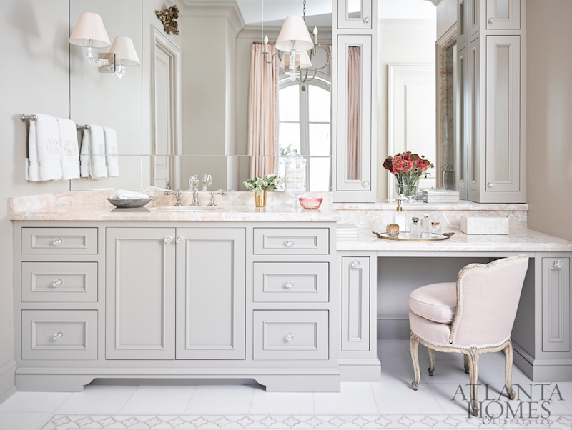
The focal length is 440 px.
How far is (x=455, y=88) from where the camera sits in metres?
3.01

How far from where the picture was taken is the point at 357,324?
2.42m

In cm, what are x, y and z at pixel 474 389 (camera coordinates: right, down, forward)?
(90, 83, 211)

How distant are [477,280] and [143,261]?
165 cm

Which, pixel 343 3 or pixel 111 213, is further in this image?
pixel 343 3

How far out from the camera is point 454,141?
9.94 ft

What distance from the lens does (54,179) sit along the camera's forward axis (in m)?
2.56

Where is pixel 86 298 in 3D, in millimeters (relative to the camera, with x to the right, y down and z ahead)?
(-1051, 442, 2332)

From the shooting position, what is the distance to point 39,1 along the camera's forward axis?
8.14ft

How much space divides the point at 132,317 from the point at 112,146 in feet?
3.82

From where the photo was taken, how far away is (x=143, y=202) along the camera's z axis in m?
2.60

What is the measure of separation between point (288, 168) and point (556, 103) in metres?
1.56

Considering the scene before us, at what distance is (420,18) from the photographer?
2959 millimetres

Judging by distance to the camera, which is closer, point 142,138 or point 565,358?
point 565,358

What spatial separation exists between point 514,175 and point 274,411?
6.83 feet

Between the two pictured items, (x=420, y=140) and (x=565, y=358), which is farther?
(x=420, y=140)

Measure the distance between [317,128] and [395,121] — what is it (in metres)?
0.55

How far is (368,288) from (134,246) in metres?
1.27

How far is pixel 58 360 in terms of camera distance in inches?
92.3

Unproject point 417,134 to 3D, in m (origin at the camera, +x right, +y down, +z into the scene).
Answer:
(0.89, -0.54, 3.00)

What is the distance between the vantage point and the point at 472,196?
3004 millimetres
